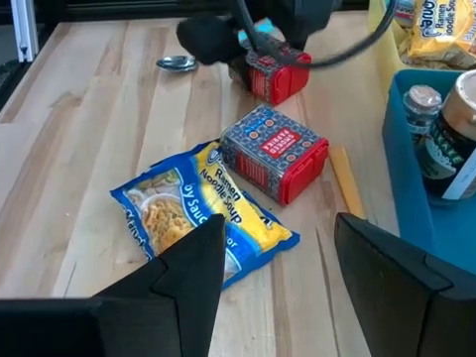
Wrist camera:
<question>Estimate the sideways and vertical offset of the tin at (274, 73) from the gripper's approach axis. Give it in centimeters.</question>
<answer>0.8 cm right, 3.7 cm up</answer>
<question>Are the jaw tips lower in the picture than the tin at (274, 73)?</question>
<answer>yes</answer>
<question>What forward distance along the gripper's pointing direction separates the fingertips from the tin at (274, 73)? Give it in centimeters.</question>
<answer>28.3 cm</answer>
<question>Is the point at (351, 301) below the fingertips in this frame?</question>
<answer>yes</answer>
